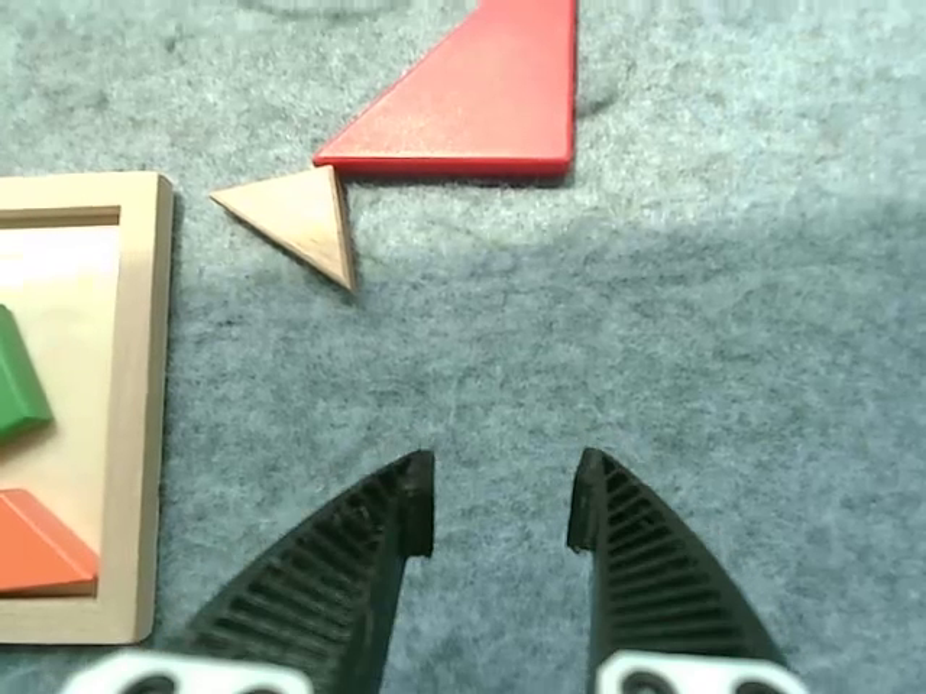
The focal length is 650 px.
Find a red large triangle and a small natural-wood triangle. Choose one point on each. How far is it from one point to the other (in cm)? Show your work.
Red large triangle: pixel (478, 101), depth ≈ 17.2 cm
Small natural-wood triangle: pixel (306, 217), depth ≈ 16.9 cm
Gap in the image plane ≈ 5.4 cm
Depth gap = 17.2 − 16.9 = 0.3 cm
Total distance = √(gap in the image plane² + depth gap²) = √(5.4² + 0.3²) = 5.4 cm
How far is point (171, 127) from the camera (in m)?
0.187
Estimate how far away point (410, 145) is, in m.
0.172
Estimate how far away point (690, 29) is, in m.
0.181
